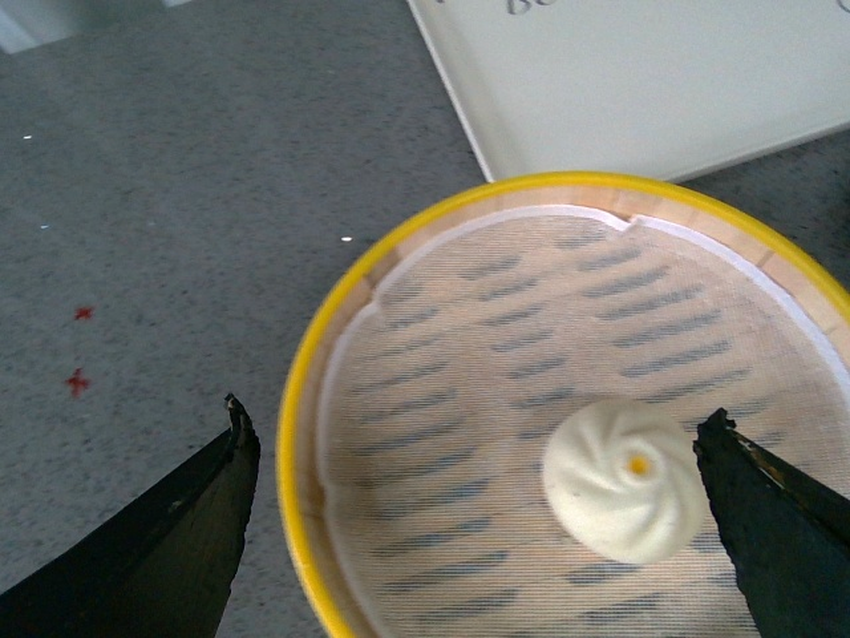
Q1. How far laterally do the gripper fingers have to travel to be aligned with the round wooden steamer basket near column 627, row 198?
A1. right by 7.9 centimetres

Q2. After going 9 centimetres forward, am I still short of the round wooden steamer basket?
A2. yes

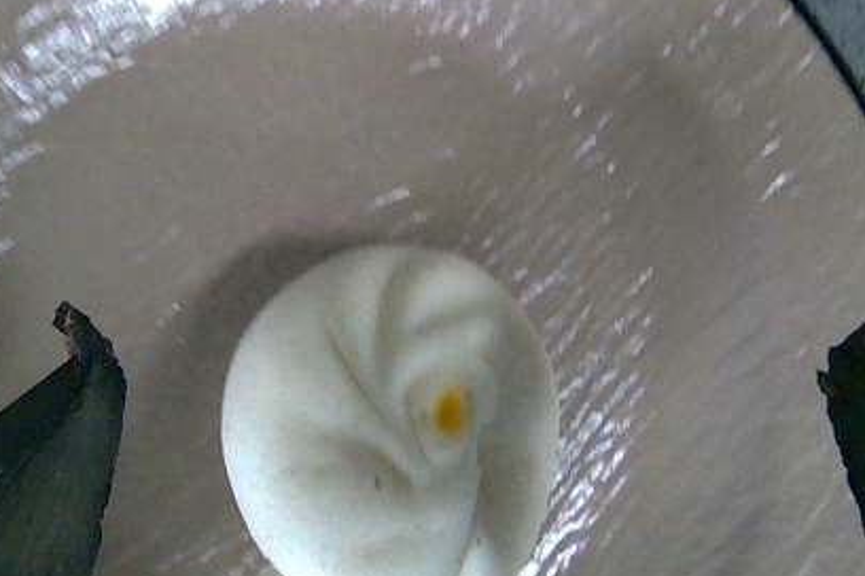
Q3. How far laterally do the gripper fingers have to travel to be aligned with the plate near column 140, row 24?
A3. left by 5.3 centimetres

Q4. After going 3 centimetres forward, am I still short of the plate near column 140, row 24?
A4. yes

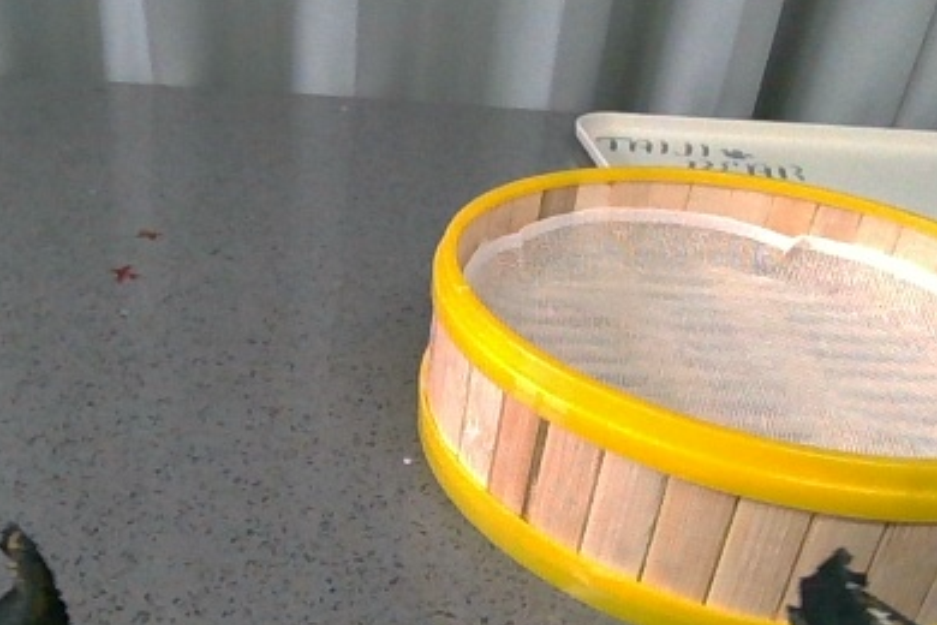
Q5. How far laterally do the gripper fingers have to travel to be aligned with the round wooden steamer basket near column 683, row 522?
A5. right by 8.1 centimetres

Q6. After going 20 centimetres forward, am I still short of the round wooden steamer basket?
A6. no

